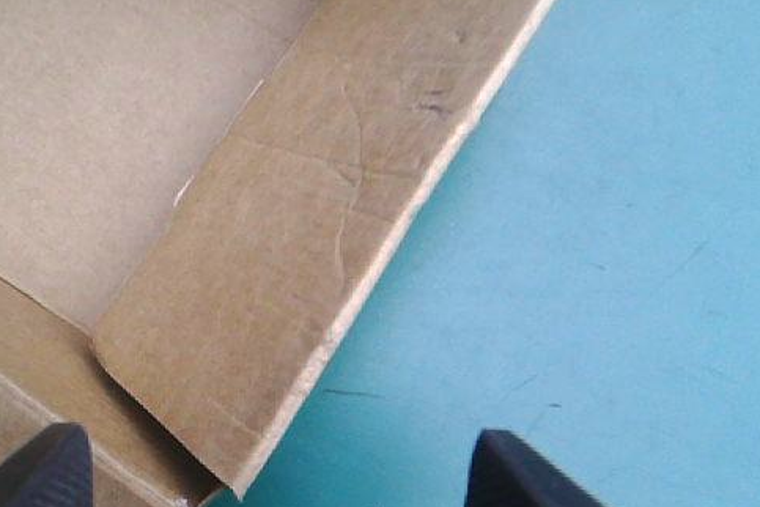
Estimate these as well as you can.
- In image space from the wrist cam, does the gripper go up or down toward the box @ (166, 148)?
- up
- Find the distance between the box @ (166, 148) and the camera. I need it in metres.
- about 0.31 m
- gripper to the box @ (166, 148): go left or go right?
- left
